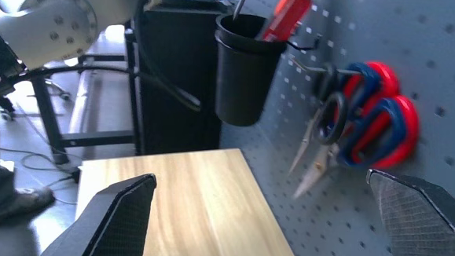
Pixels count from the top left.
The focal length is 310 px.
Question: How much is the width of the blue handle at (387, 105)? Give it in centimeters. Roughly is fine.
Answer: 3 cm

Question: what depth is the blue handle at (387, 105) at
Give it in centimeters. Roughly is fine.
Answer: 22 cm

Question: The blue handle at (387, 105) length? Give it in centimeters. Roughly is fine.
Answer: 6 cm

